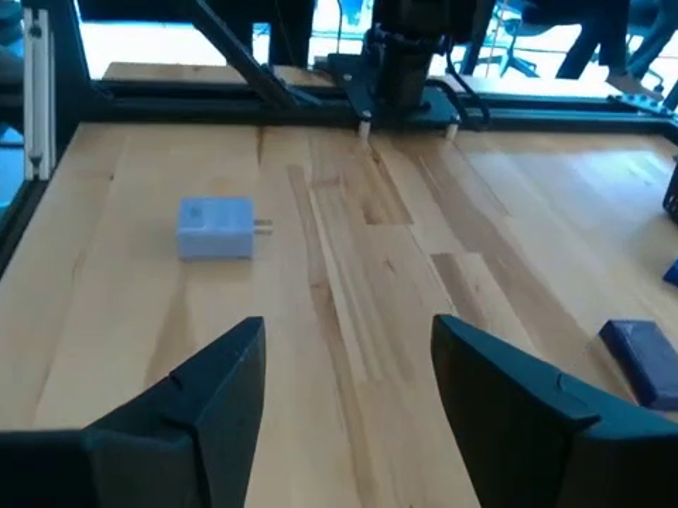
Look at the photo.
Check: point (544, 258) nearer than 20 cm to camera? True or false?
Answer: false
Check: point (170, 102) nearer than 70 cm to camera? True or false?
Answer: true
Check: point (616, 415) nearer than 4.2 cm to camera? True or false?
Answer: false
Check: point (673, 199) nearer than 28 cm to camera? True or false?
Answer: false
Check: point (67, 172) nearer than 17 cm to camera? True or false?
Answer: false
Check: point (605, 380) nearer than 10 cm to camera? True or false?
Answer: false
